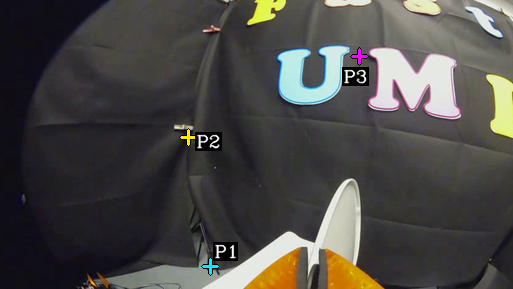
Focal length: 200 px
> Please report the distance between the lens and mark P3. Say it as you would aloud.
six hundred seventy-six millimetres
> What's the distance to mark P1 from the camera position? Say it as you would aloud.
one thousand one hundred sixty-nine millimetres
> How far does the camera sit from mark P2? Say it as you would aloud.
one thousand one hundred eighty-nine millimetres
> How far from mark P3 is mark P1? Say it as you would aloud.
one thousand six hundred sixty-one millimetres
